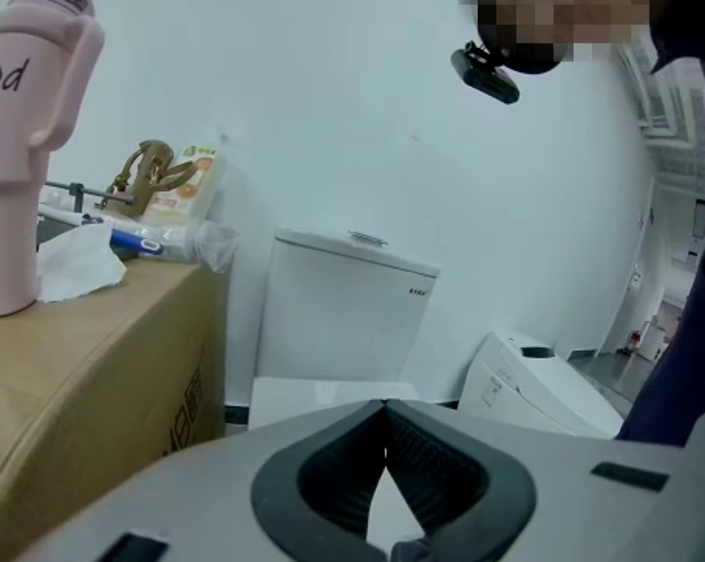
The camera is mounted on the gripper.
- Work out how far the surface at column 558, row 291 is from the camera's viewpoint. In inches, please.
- 35.8in
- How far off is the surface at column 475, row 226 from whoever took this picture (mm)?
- 701mm
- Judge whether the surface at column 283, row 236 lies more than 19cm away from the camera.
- yes
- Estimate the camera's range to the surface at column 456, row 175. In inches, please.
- 25.1in
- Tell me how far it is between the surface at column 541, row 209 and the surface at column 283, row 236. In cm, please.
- 97.0cm
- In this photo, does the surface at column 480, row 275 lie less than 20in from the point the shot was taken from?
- no
